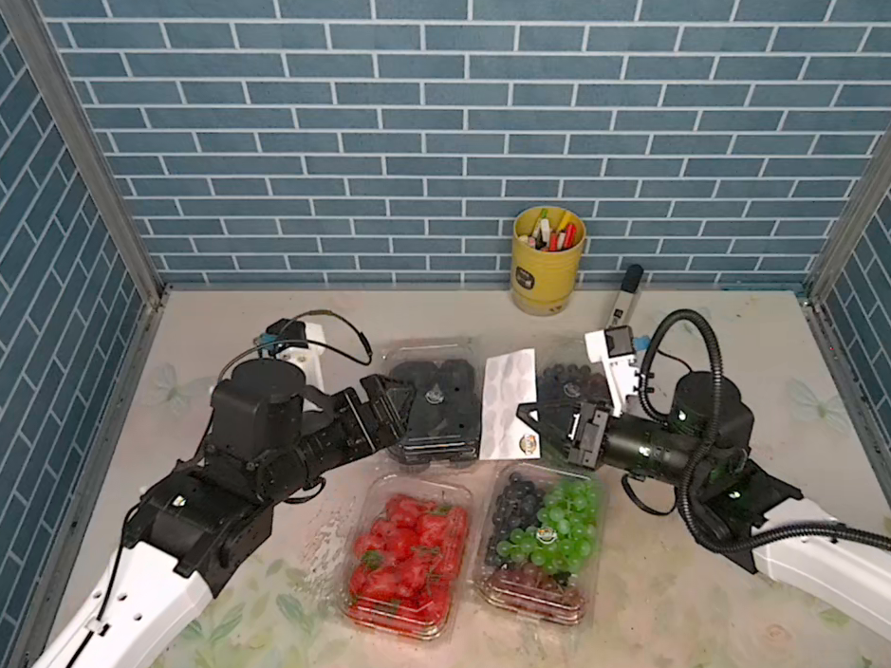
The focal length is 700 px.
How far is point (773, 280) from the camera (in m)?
1.270
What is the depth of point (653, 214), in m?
1.157
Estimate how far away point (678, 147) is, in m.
1.063
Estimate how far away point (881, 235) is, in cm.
110.3
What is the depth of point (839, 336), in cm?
123.0
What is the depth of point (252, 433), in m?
0.519
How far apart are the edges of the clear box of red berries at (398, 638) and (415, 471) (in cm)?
22.2
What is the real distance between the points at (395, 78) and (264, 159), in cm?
24.8
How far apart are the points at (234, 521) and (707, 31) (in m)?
0.841
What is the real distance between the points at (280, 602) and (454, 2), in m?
0.791
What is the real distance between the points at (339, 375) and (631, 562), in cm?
50.6
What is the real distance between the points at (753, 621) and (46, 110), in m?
1.157
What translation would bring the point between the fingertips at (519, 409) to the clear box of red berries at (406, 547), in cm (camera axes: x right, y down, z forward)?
-13.1, 18.1, 11.4
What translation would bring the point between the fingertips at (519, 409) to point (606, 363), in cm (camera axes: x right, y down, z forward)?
8.5, -5.0, -4.7
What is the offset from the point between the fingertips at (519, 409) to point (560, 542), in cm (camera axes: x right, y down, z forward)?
5.8, 17.0, 9.5
